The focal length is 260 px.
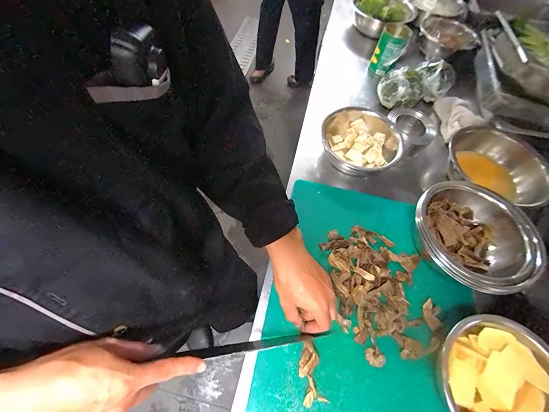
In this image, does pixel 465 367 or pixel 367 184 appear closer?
pixel 465 367

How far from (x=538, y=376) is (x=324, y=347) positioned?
293 mm

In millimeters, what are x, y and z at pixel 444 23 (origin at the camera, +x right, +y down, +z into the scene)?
(574, -617, 863)

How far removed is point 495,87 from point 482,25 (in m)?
0.392

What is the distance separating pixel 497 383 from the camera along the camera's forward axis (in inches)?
13.69

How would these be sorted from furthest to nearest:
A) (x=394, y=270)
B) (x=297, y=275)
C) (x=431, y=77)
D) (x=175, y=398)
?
1. (x=175, y=398)
2. (x=431, y=77)
3. (x=394, y=270)
4. (x=297, y=275)

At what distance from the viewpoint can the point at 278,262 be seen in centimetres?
34.7

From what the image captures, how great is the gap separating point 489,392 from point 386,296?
16.7 centimetres

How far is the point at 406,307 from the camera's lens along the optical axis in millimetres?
421

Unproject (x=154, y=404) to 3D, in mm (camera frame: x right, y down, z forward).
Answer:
(-472, 781, 1006)

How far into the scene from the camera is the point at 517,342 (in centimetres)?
37.3

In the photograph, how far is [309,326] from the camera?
38.2cm

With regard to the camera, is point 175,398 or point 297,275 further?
point 175,398

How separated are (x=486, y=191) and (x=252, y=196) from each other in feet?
1.403

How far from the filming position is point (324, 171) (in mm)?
613

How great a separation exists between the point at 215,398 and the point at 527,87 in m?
1.400

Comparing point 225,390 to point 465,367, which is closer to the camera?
point 465,367

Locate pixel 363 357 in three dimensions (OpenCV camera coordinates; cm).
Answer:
(13.3, 22.7, 38.4)

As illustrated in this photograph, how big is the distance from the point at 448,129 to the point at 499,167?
144 mm

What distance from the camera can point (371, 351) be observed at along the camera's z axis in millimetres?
387

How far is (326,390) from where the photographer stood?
0.361 meters

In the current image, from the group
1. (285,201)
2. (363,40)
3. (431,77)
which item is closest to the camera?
(285,201)

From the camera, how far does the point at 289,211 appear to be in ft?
1.226
